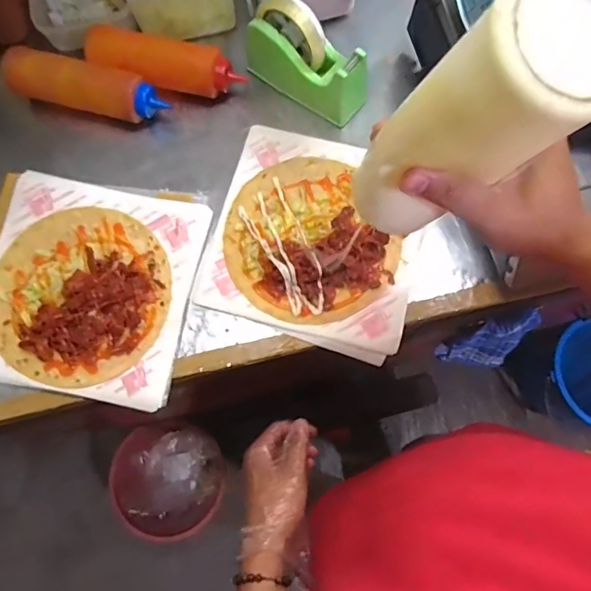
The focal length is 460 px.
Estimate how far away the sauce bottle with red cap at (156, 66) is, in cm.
60.3
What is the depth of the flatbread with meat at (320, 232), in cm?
55.2
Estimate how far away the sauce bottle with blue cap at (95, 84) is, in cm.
59.3
